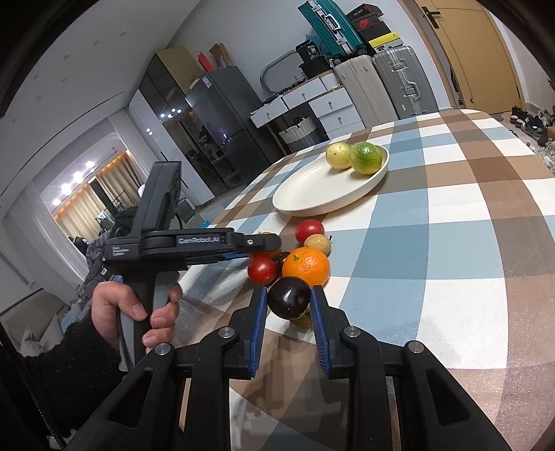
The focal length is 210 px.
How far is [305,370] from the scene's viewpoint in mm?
132

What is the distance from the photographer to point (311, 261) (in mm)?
176

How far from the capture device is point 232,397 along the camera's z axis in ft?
0.448

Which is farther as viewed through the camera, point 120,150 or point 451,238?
point 120,150

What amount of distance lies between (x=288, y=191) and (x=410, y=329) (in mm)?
310

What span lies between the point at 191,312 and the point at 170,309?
10.0 centimetres

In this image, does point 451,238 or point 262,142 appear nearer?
point 451,238

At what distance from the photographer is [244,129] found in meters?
1.977

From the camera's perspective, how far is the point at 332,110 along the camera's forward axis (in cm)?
150.7

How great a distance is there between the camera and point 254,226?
14.94 inches

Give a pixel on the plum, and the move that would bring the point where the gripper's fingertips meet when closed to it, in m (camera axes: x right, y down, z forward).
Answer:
(288, 301), offset (-0.001, -0.003, -0.015)

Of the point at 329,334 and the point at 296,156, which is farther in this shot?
the point at 296,156

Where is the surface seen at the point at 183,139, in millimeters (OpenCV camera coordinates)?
(-1483, -1436, 2514)

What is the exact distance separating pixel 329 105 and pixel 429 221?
1728 millimetres

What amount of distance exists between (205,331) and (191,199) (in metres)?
3.702

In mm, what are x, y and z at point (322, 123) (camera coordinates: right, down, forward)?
(305, -1021, 1647)

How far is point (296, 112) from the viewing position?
2.019m

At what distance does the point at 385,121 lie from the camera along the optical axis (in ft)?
4.531
